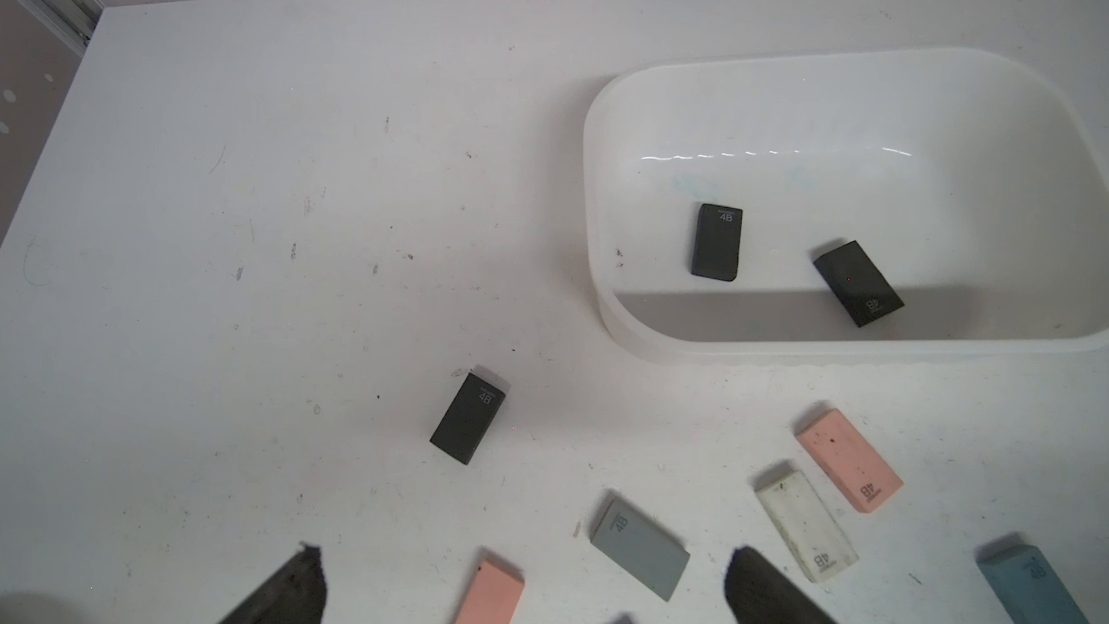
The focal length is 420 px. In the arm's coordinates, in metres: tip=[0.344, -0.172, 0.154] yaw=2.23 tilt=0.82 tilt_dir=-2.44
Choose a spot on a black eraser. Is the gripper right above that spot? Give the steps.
Black eraser: at (867, 297)
Spot straight below the gripper: (532, 523)
Gap right in the picture ≈ 0.197 m
Gap up in the picture ≈ 0.113 m
Picture right, in the arm's axes = (cos(yaw), sin(yaw)) = (cos(2.23), sin(2.23)) = (-0.612, 0.790)
Picture up, in the arm's axes = (-sin(yaw), cos(yaw)) = (-0.790, -0.612)
Move = gap right × picture right + gap up × picture up = 0.197 × (-0.612, 0.790) + 0.113 × (-0.790, -0.612) = (-0.210, 0.086) m
Target = tip + move = (0.344, -0.172) + (-0.210, 0.086) = (0.134, -0.086) m
Length of the move = √((-0.210)² + 0.086²) = 0.227 m
Lined up (within 0.02 m)? 0.227 ≥ 0.02, so no
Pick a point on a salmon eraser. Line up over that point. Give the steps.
Salmon eraser: at (855, 467)
Spot straight below the gripper: (532, 523)
Gap right in the picture ≈ 0.168 m
Gap up in the picture ≈ 0.026 m
Picture right, in the arm's axes = (cos(yaw), sin(yaw)) = (cos(2.23), sin(2.23)) = (-0.612, 0.790)
Picture up, in the arm's axes = (-sin(yaw), cos(yaw)) = (-0.790, -0.612)
Move = gap right × picture right + gap up × picture up = 0.168 × (-0.612, 0.790) + 0.026 × (-0.790, -0.612) = (-0.123, 0.117) m
Target = tip + move = (0.344, -0.172) + (-0.123, 0.117) = (0.221, -0.055) m
Length of the move = √((-0.123)² + 0.117²) = 0.170 m
Lined up before the move (within 0.02 m)? 0.170 ≥ 0.02, so no
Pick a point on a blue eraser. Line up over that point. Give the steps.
Blue eraser: at (1009, 570)
Spot straight below the gripper: (532, 523)
Gap right in the picture ≈ 0.227 m
Gap up in the picture ≈ -0.019 m
Picture right, in the arm's axes = (cos(yaw), sin(yaw)) = (cos(2.23), sin(2.23)) = (-0.612, 0.790)
Picture up, in the arm's axes = (-sin(yaw), cos(yaw)) = (-0.790, -0.612)
Move = gap right × picture right + gap up × picture up = 0.227 × (-0.612, 0.790) + (-0.019) × (-0.790, -0.612) = (-0.124, 0.191) m
Target = tip + move = (0.344, -0.172) + (-0.124, 0.191) = (0.220, 0.019) m
Length of the move = √((-0.124)² + 0.191²) = 0.228 m
Lined up before the move (within 0.02 m)? 0.228 ≥ 0.02, so no
